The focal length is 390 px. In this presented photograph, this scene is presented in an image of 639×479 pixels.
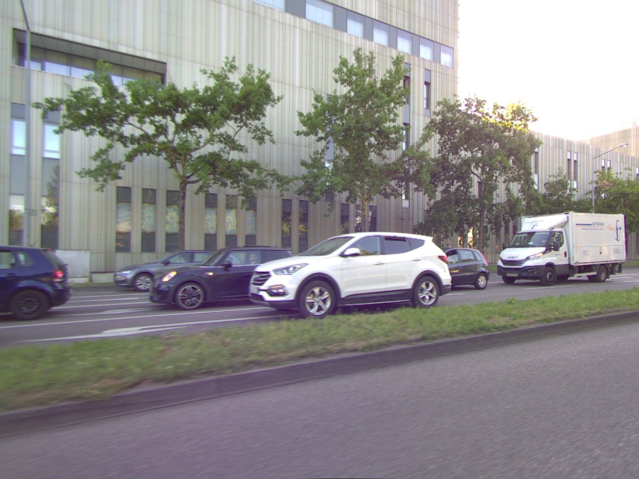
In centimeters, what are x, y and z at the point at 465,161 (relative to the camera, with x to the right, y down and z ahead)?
(958, -496, 2527)

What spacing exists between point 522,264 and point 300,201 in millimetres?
17027

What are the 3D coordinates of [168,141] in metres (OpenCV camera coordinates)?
(-7.04, -4.41, 19.06)

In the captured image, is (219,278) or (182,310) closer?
(182,310)

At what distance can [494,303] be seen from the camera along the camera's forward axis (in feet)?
24.4

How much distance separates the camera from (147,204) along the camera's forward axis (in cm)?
2437

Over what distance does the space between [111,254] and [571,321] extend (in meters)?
23.3

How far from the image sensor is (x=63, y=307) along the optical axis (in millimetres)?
9117

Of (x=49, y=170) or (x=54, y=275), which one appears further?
(x=49, y=170)

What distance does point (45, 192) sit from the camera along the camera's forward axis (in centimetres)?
2207

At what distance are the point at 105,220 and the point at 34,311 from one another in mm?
16590

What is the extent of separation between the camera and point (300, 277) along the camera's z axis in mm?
7271

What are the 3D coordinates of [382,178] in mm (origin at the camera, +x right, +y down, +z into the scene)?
(3669, -3443, 22743)

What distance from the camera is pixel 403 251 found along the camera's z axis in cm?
842

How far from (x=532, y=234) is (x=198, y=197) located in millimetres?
19242

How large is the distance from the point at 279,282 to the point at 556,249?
13056 mm

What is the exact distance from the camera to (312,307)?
7277mm

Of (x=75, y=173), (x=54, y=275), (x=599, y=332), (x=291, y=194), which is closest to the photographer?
(x=599, y=332)

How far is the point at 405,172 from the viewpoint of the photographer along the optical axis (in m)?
24.0

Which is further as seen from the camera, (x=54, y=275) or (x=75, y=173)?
(x=75, y=173)

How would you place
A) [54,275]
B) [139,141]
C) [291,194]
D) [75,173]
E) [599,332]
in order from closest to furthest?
1. [599,332]
2. [54,275]
3. [139,141]
4. [75,173]
5. [291,194]

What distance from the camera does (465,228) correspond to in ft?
101

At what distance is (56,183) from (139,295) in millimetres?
14572
